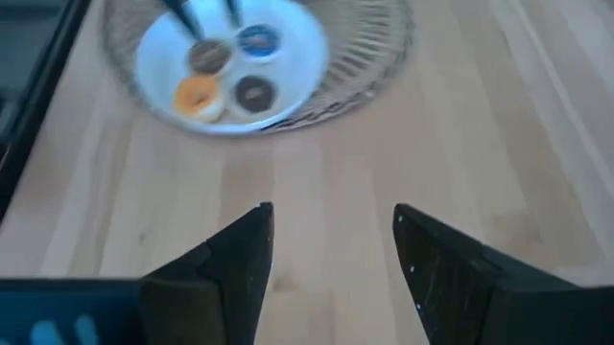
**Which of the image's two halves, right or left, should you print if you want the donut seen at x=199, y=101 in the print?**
Left.

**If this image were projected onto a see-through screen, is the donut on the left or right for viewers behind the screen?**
Right.

